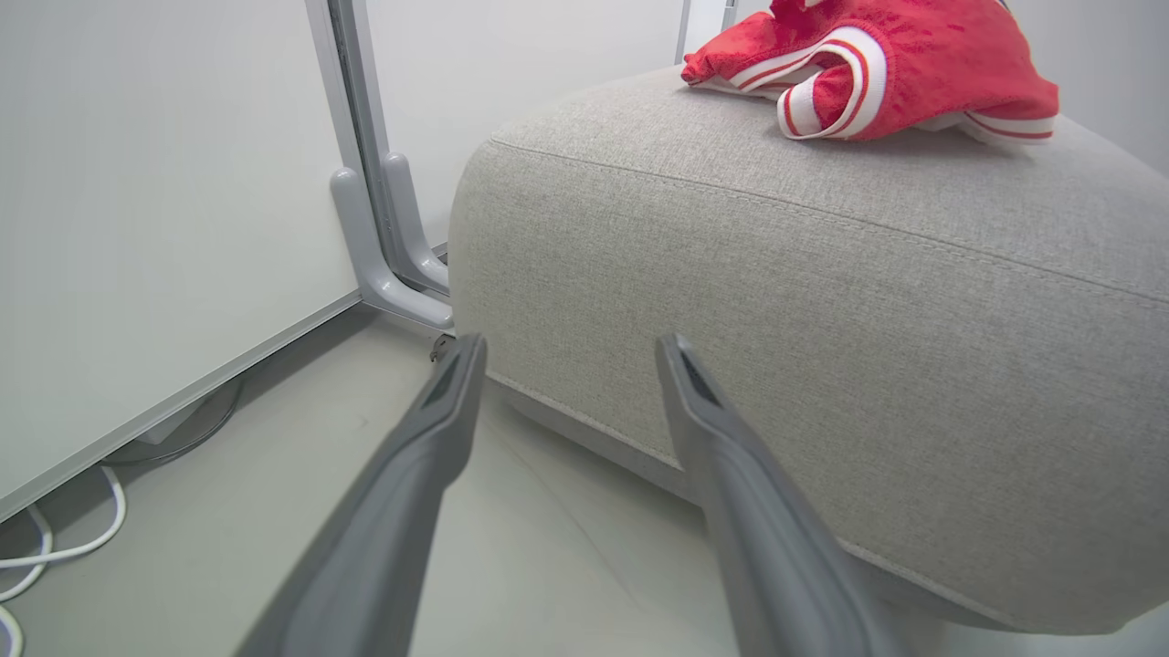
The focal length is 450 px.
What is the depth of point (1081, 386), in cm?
20.0
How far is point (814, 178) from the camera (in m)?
0.26
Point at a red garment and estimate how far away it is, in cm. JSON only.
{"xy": [874, 67], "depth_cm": 23.9}
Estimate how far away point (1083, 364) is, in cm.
19.9
